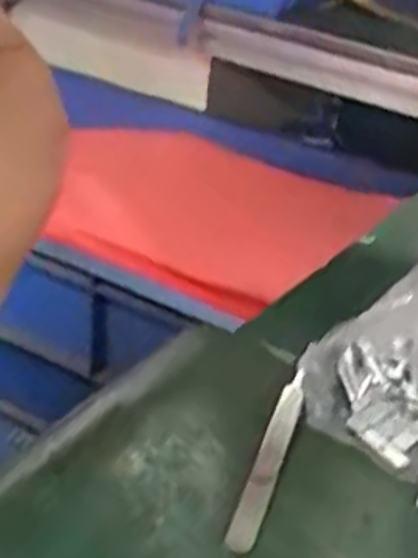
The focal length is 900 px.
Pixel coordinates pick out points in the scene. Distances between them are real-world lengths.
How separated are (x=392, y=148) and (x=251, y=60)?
18.3 centimetres

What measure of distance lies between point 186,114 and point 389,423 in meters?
0.79

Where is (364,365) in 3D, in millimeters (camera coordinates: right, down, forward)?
(69, 38, 395)

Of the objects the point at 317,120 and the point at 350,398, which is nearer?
the point at 350,398

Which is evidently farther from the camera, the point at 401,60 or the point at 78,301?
the point at 401,60

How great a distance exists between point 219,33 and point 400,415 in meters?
0.70

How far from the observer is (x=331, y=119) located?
100.8 cm

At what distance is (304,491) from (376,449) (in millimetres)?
45

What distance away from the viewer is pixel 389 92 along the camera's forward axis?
3.096 ft

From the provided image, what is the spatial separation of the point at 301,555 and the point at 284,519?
0.053ft

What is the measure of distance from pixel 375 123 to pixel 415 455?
67.8 centimetres

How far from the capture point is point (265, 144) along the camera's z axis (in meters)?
1.08

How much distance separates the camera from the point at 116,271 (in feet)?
2.45

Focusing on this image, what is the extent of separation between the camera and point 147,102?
112.7 cm

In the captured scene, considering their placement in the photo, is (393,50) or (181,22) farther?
(181,22)

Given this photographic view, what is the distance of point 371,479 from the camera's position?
1.097ft

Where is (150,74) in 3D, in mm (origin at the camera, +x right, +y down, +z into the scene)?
(-67, -238, 1074)

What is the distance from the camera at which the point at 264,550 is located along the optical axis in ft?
0.99

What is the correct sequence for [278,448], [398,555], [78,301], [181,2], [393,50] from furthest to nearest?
[181,2]
[393,50]
[78,301]
[278,448]
[398,555]

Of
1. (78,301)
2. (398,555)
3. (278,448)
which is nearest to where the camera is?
(398,555)

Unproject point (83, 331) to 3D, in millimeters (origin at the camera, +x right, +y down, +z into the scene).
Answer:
(-105, 44, 767)

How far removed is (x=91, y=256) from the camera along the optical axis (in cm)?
76.8

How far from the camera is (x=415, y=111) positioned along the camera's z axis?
93.3 cm
